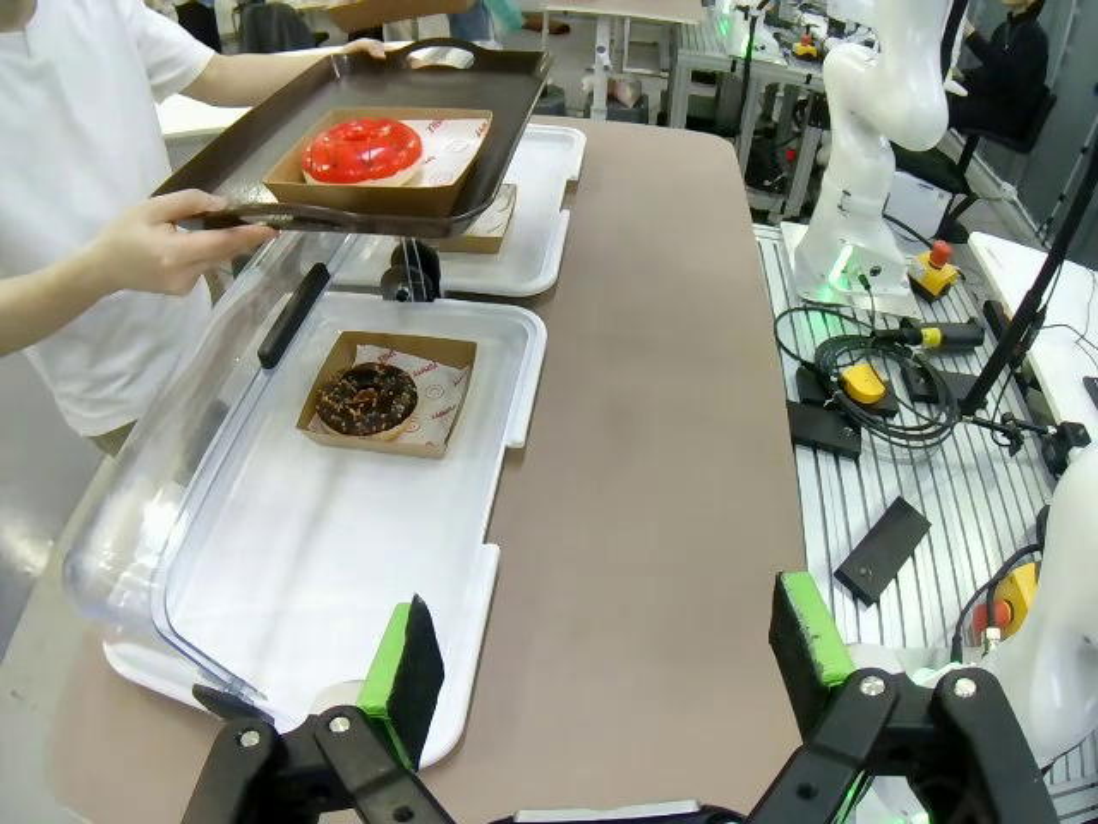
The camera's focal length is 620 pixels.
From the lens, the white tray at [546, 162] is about 89.9 centimetres away.
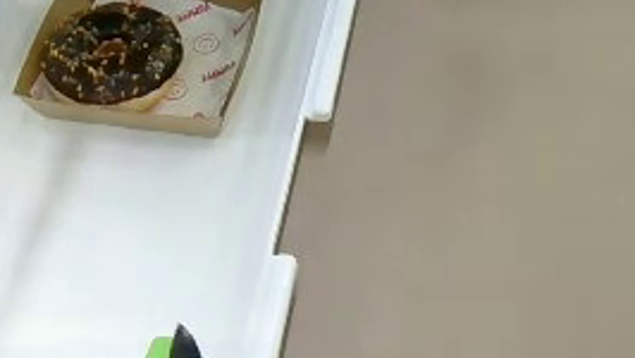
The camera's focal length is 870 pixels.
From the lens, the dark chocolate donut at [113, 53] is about 55.1 centimetres away.
